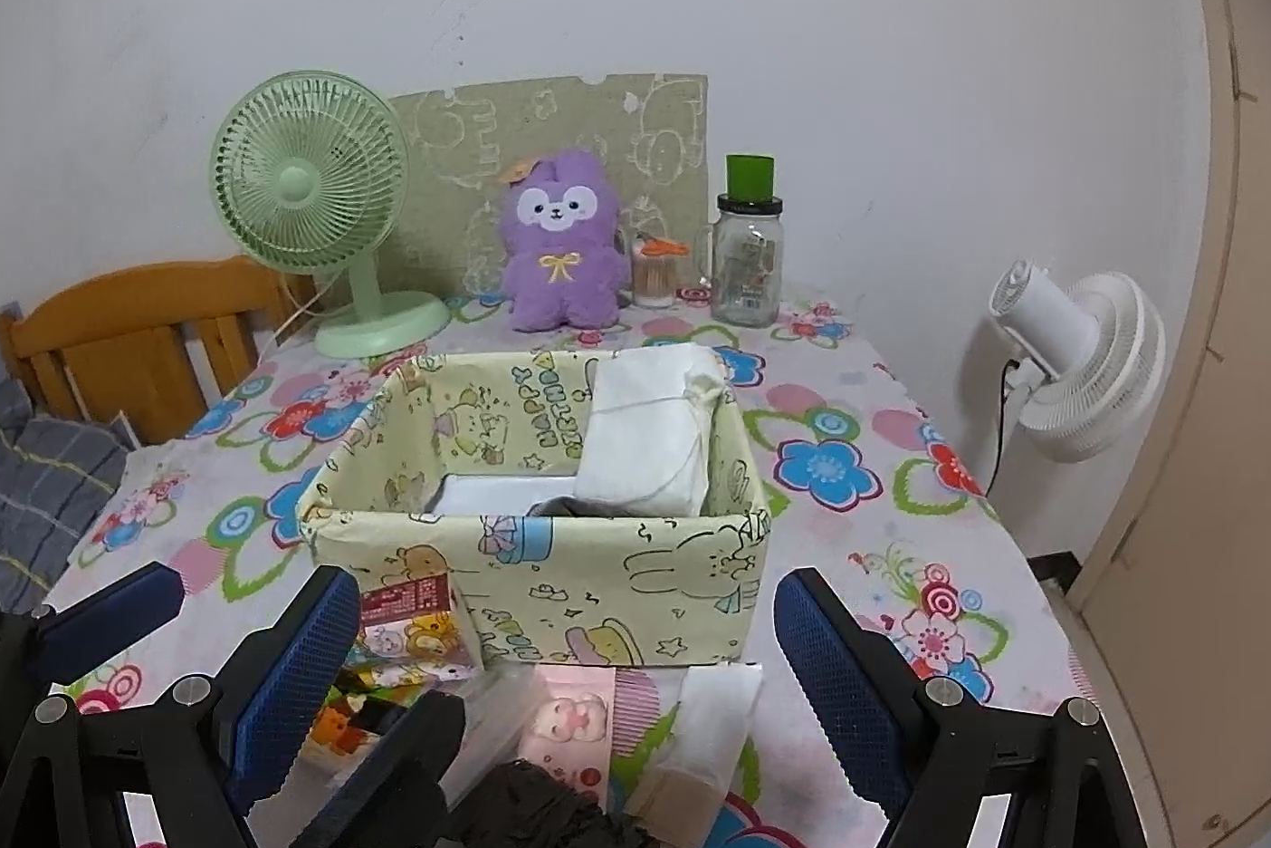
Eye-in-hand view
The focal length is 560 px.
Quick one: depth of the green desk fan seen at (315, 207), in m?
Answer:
0.481 meters
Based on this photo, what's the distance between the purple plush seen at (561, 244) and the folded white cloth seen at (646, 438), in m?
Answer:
0.378 meters
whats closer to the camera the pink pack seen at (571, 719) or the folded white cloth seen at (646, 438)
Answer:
the pink pack
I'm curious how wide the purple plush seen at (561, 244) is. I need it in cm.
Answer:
13.0 centimeters
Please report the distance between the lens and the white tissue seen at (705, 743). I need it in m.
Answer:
0.207 meters
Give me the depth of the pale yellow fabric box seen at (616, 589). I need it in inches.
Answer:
8.7 inches
